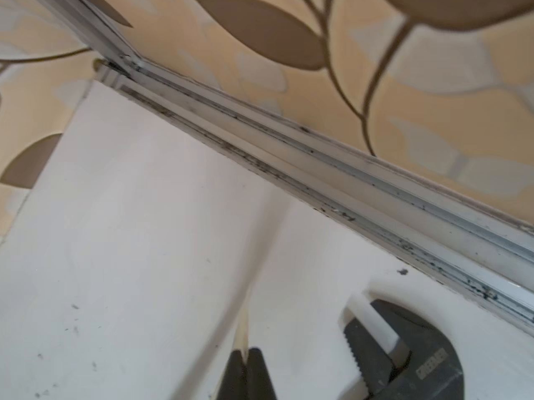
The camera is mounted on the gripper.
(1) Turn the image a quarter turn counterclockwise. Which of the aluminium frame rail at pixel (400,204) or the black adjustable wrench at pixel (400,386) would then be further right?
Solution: the black adjustable wrench
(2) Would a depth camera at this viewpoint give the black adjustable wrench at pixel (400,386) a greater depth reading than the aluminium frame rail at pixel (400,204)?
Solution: no
